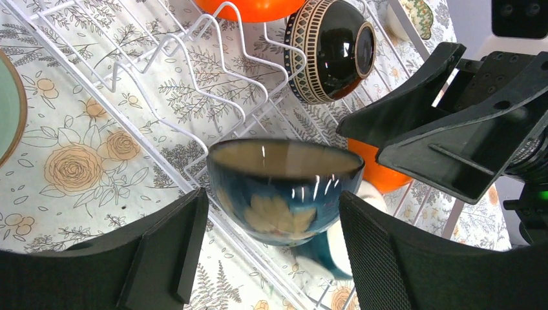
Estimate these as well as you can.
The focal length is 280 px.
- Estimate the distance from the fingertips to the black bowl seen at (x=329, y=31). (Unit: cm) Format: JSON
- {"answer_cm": 17.5}
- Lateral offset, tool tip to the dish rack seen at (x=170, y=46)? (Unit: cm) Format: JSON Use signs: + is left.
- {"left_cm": 10.5}
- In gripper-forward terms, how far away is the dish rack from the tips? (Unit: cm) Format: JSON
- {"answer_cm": 18.5}
